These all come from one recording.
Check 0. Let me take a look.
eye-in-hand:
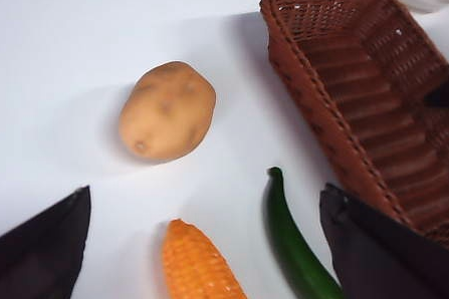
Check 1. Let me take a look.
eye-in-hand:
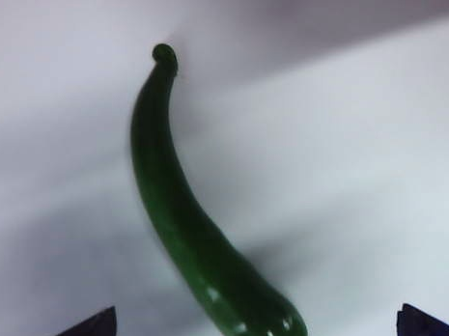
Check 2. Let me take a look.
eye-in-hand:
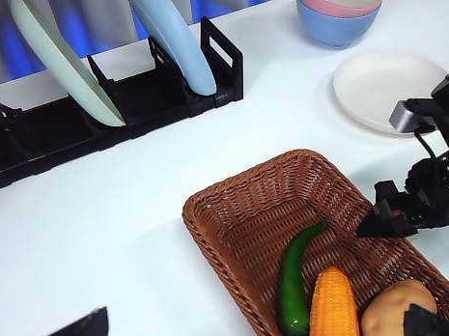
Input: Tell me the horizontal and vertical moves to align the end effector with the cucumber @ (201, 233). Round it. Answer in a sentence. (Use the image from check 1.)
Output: That's 0.02 metres to the left and 0.01 metres up.
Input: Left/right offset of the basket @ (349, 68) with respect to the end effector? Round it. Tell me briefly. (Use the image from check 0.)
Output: 0.15 metres to the right, more or less.
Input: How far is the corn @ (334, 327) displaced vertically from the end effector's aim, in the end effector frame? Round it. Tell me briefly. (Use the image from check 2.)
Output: Looks like 0.16 metres down.
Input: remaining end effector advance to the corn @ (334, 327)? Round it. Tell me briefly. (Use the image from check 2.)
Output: 0.25 metres.
